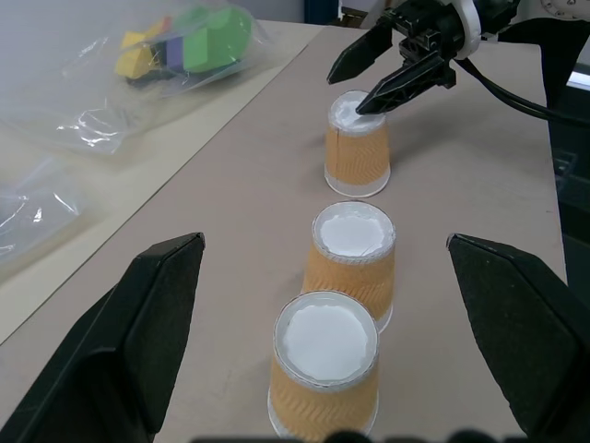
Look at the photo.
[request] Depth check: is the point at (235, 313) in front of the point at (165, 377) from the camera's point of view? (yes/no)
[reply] no
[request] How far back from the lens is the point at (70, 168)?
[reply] 42.6 cm
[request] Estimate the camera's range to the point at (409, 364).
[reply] 24.4 cm
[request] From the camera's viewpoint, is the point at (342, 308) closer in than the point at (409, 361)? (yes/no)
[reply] yes
